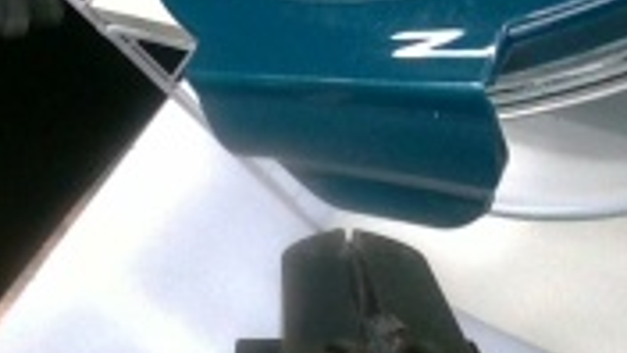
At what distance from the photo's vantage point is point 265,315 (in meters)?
0.438

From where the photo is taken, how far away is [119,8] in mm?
292

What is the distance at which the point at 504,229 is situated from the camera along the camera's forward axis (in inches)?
14.87

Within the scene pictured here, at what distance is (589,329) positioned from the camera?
32.9 centimetres

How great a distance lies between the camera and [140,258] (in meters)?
0.521

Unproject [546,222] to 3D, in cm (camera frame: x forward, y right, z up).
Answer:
(36.7, 10.8, -2.2)

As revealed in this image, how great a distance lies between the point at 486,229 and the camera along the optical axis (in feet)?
1.258

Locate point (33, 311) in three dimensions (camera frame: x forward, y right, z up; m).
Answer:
(0.549, -0.205, -0.099)

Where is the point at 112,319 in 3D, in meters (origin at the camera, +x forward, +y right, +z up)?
(0.502, -0.134, -0.095)

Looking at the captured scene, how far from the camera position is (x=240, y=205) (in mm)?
500

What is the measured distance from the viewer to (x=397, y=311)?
0.087 meters

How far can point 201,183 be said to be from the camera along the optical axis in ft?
1.747
